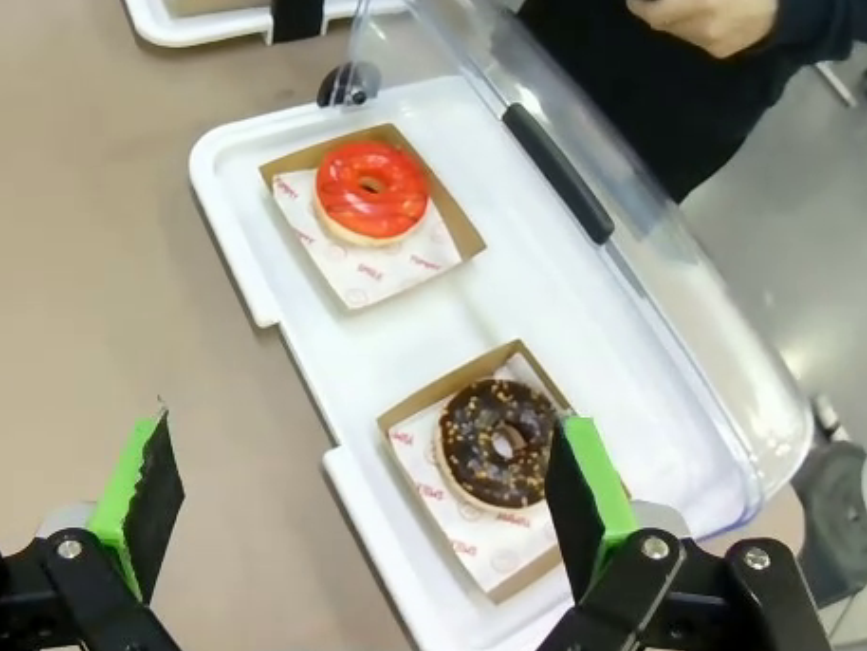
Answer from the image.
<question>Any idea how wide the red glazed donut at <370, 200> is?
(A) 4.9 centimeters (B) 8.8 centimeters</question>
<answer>(B)</answer>
